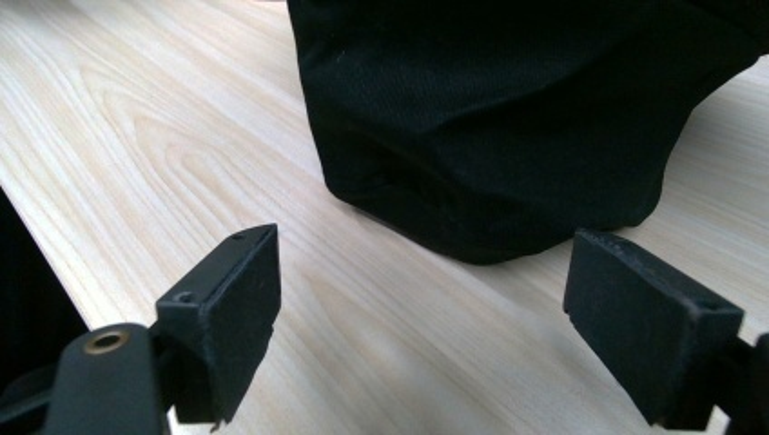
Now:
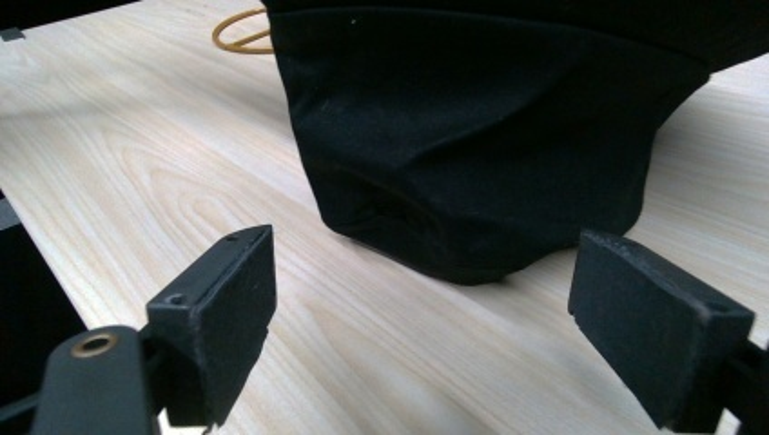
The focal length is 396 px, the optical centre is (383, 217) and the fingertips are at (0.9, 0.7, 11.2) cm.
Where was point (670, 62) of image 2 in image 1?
[728, 38]
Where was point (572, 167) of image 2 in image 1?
[603, 149]
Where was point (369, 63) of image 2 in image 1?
[397, 10]
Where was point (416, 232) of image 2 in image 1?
[430, 206]
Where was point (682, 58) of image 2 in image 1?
[741, 35]
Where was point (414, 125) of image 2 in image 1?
[443, 88]
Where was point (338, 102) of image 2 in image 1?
[356, 54]
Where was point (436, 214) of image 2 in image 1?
[459, 188]
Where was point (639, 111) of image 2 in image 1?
[682, 94]
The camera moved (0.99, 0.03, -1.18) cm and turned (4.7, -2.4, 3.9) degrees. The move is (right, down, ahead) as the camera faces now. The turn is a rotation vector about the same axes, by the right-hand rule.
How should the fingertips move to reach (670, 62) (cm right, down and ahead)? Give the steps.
In image 1: (728, 38)
Lens distortion: small
Without the rotation = (728, 38) rotated by (-4.7, 2.4, -3.9) degrees = (733, 47)
Parallax in x = 733 - 670 = 63 px
Pixels from centre = 733 - 383 = 350 px
Depth = (focal length * move right - pixels from centre * move ahead) / parallax = (396 * 0.99 - 350 * (-1.18)) / 63 = (392.04 - (-413)) / 63 = 805.04 / 63 = 12.8 cm
Right of the camera ~ 9.4 cm
Down from the camera ~ -5.1 cm
Offset = (right, down, depth) - fingertips = (9.4, -5.1, 12.8) - (0.9, 0.7, 11.2) = (8.5, -5.8, 1.6) cm
Would closing now pinch that exact spot? no
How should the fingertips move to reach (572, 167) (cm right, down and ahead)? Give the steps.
In image 1: (603, 149)
Lens distortion: small
Without the rotation = (603, 149) rotated by (-4.7, 2.4, -3.9) degrees = (618, 165)
Parallax in x = 618 - 572 = 46 px
Pixels from centre = 618 - 383 = 235 px
Depth = (focal length * move right - pixels from centre * move ahead) / parallax = (396 * 0.99 - 235 * (-1.18)) / 46 = (392.04 - (-277.3)) / 46 = 669.34 / 46 = 14.6 cm
Right of the camera = (x - centre x) * depth / focal length = (572 - 383) * 14.6 / 396 = 7.0 cm
Down from the camera = (y - centre y) * depth / focal length = (167 - 217) * 14.6 / 396 = -1.8 cm
Offset = (right, down, depth) - fingertips = (7.0, -1.8, 14.6) - (0.9, 0.7, 11.2) = (6.1, -2.5, 3.4) cm
Would closing now pinch that exact spot? no
